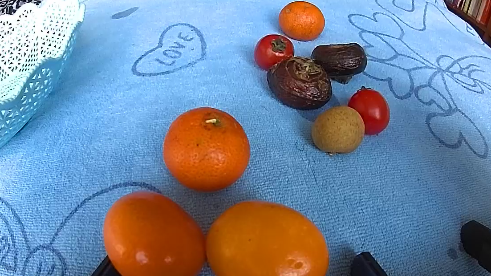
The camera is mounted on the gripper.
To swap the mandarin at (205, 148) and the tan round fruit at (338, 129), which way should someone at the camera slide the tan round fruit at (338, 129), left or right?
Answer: left
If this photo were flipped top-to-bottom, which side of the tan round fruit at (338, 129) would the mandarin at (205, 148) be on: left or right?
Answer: left
